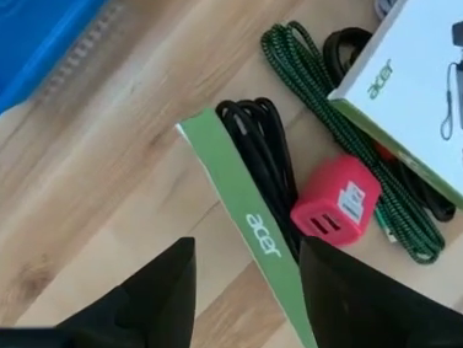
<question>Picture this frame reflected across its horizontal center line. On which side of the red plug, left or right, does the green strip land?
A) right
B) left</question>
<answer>B</answer>
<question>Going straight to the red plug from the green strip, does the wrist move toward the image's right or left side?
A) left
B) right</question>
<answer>B</answer>
